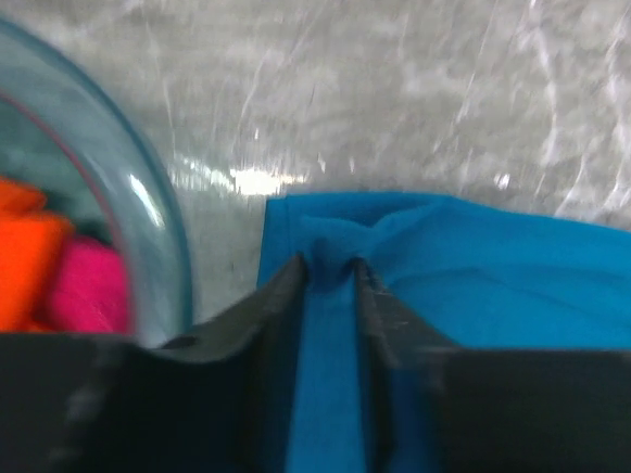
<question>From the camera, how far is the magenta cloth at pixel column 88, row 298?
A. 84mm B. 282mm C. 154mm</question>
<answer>C. 154mm</answer>
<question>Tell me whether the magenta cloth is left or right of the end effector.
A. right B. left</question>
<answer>B. left</answer>
